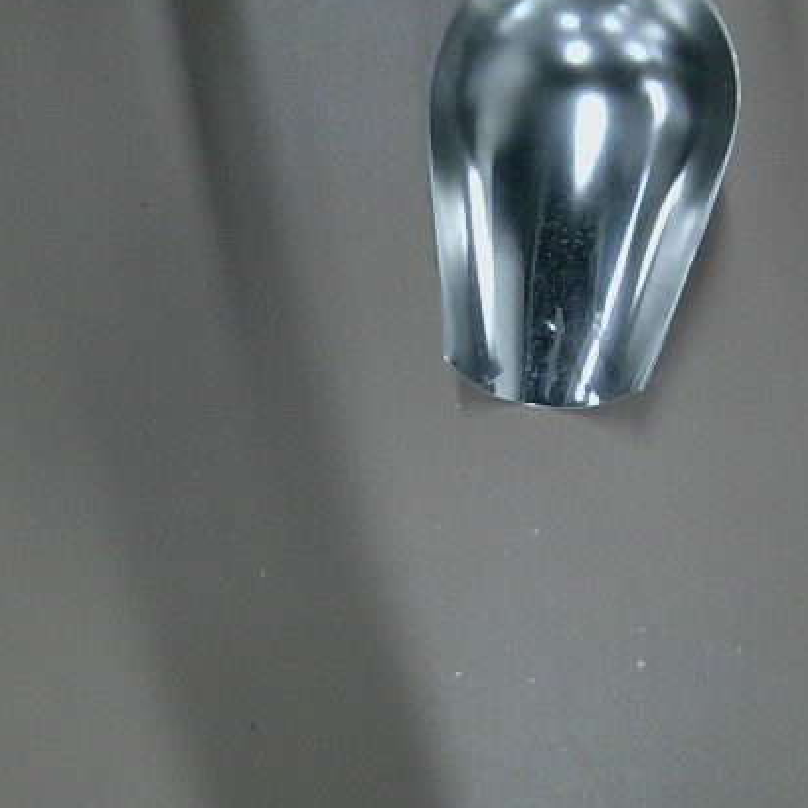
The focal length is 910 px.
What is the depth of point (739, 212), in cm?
32.7
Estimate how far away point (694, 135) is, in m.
0.304
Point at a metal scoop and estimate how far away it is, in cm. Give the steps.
Location: (585, 99)
Edge pixels: (433, 183), (720, 183)
Span in the image = 720 - 433 = 287 px
Real span: about 9.6 cm
Depth = focal length * real span / span in the image = 910 * 9.6 / 287 = 30.4 cm
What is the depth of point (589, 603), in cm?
34.0
